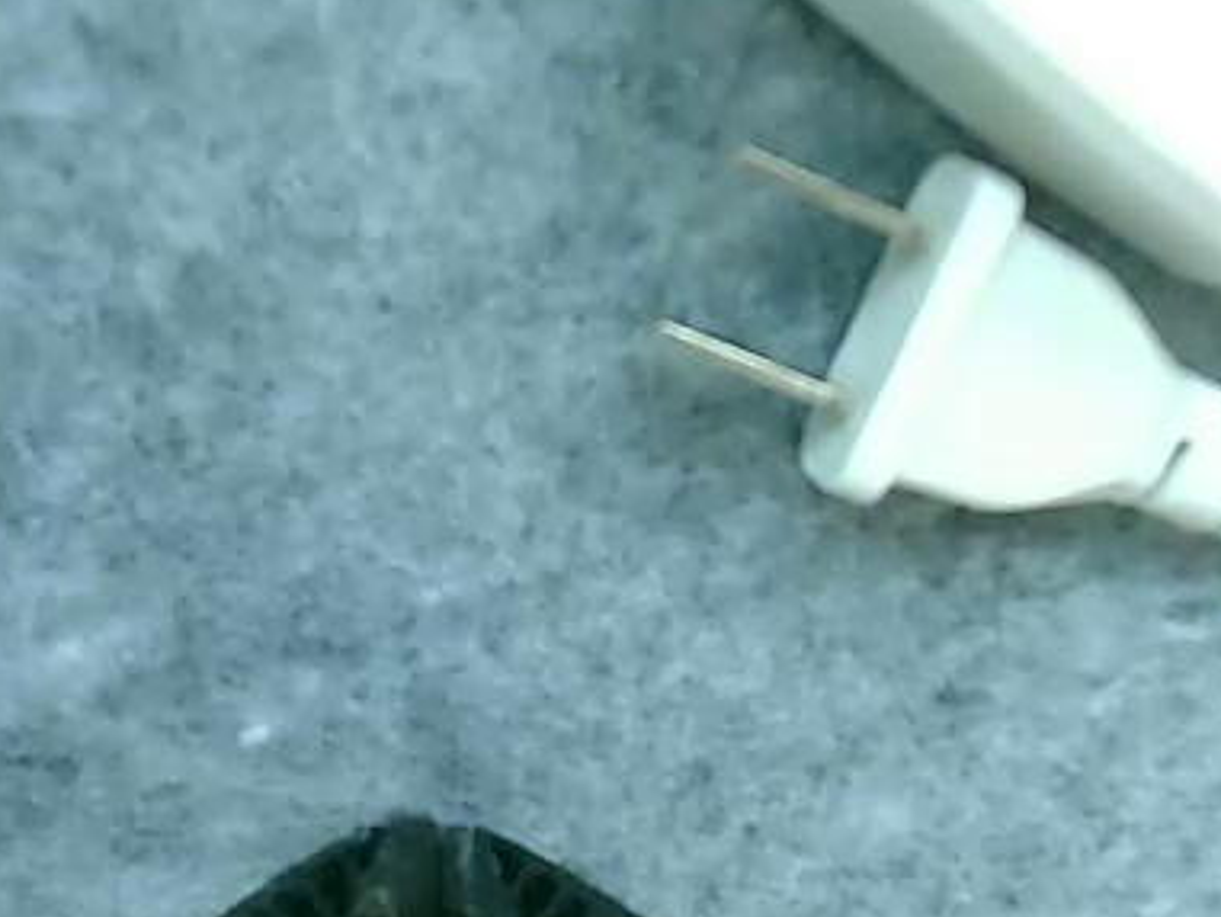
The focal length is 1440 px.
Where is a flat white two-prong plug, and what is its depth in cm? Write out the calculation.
Location: (1004, 389)
Edges: (916, 493), (1099, 266)
Span in pixels = √((1099 - 916)² + (493 - 266)²) = 292 px
True span ≈ 2.0 cm
Distance from the camera = focal length × true span / span in pixels = 1440 × 2.0 / 292 = 9.9 cm
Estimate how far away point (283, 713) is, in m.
0.117
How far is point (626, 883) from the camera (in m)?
0.122
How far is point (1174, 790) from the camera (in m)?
0.121
